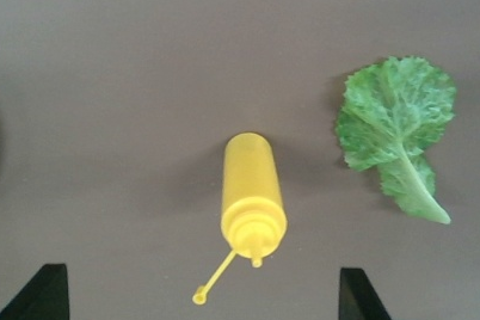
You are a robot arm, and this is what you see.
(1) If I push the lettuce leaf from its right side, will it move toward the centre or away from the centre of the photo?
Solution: toward the centre
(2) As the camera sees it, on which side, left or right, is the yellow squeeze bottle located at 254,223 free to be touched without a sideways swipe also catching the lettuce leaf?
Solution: left
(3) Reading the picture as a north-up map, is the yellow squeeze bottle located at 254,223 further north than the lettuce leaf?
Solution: no
